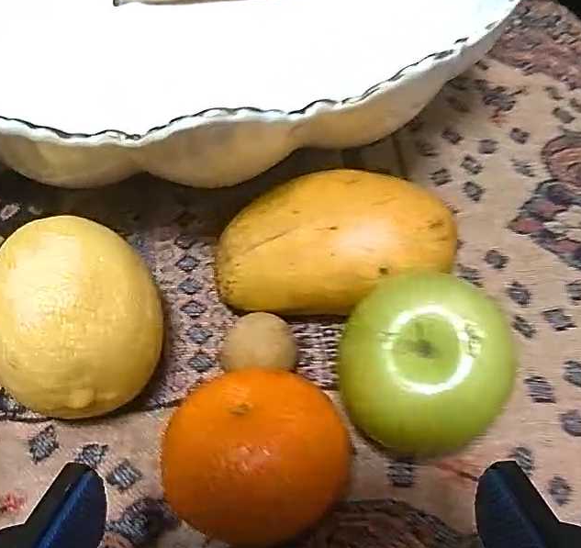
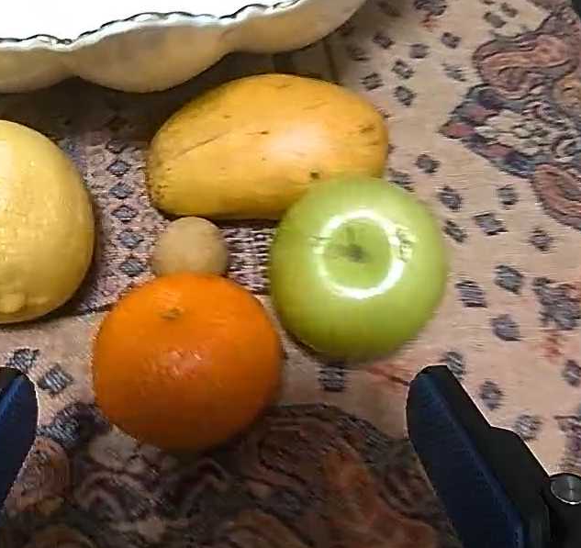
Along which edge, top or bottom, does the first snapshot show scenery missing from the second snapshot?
Top.
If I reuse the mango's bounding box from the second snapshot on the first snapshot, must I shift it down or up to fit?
Down.
